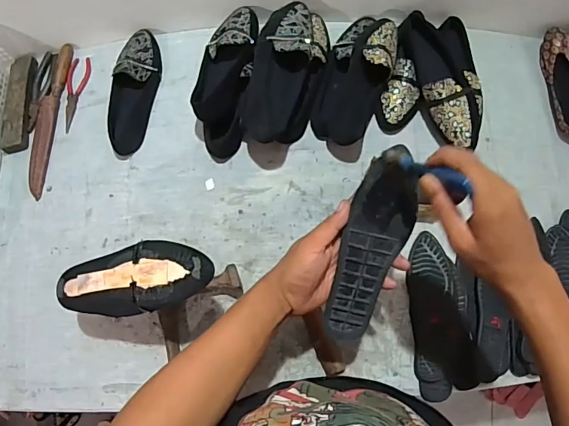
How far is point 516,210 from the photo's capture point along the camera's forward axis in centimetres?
35.4

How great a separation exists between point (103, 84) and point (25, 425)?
1208 mm

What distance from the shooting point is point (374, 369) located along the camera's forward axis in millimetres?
688

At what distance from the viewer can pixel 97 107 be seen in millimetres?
778

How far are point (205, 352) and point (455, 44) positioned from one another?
68.0 cm

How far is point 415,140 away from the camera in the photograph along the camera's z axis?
0.773 meters

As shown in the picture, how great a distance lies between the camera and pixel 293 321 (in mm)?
699

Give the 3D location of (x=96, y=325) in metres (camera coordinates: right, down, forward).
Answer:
(-0.310, 0.174, 0.700)

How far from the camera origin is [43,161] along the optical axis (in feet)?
2.482

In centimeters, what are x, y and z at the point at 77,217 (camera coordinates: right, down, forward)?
(-35.0, -0.3, 73.5)

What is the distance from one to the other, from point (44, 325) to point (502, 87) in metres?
0.936

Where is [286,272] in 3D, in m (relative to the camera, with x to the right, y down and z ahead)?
(0.002, 0.062, 0.478)

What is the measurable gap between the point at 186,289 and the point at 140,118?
37.9 centimetres

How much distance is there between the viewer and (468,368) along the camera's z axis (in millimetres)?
665

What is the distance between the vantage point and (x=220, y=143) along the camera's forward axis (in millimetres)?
734

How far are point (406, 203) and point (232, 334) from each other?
23.5 cm

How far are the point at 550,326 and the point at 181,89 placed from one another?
0.678m

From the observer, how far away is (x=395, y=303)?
28.07 inches
